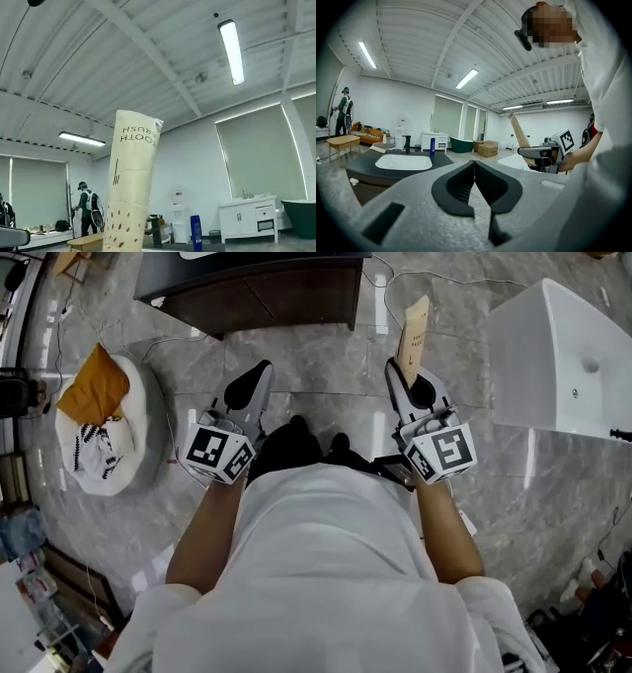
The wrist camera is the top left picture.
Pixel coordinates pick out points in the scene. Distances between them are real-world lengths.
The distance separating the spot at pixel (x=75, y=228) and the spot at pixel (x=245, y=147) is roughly 4.90 metres.
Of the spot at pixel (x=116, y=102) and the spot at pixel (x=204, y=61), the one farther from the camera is the spot at pixel (x=116, y=102).
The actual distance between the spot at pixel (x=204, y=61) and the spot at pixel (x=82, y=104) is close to 2.21 metres.
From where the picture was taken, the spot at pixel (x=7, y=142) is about 2.81 metres away.
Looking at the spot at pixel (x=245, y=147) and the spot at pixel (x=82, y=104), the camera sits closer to the spot at pixel (x=82, y=104).
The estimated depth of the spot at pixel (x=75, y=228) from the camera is 3.22 metres.
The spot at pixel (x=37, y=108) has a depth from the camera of 2.17 metres.
